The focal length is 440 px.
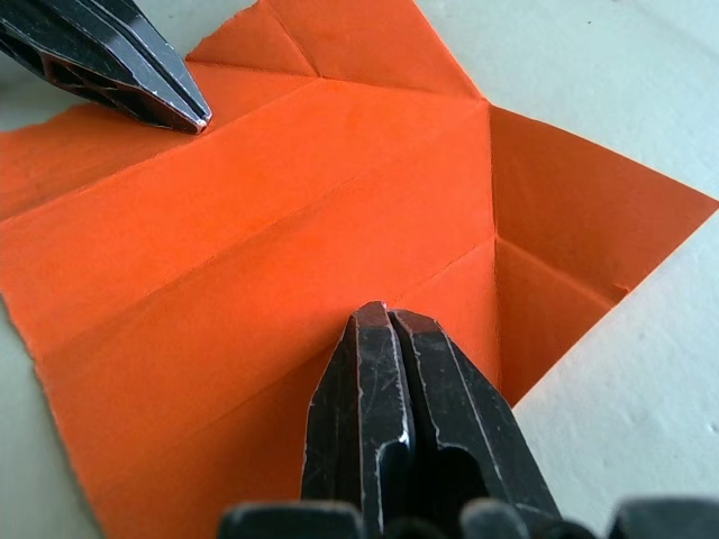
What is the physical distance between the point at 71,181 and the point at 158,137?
2.6 centimetres

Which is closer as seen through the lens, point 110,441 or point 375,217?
point 110,441

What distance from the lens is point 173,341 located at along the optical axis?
98 mm

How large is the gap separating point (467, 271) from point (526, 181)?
0.101ft

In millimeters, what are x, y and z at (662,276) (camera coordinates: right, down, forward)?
(75, 2, 108)

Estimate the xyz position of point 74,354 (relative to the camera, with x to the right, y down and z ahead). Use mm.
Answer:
(-63, 19, 96)

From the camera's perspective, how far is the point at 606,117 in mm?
133

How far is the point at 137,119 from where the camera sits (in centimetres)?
12.9

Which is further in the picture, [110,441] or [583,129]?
[583,129]

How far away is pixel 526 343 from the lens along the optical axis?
10.1cm

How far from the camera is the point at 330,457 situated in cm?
5.9

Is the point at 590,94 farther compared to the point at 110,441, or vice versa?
the point at 590,94

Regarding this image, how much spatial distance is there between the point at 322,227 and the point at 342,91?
0.046 m

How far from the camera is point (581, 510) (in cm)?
8.6

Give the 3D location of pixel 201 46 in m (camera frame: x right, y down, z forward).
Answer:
(-0.054, -0.075, 0.147)

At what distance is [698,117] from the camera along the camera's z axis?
133 millimetres

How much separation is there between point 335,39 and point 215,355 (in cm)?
10.3

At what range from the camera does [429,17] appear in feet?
0.499

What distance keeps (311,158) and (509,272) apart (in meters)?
0.060

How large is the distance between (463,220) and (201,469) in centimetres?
8.4

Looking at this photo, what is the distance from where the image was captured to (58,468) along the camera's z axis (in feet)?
0.295
